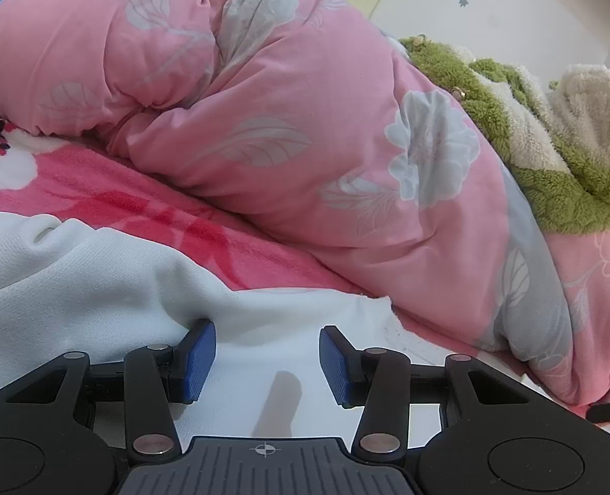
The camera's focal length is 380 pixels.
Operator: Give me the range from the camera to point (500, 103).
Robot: 31.5 cm
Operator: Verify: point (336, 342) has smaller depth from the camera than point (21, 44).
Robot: yes
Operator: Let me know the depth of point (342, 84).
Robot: 26.1 cm
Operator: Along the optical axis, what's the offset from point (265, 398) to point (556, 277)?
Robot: 15.2 cm
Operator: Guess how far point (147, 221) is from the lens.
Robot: 24.3 cm
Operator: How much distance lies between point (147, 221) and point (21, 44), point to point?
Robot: 17.1 cm
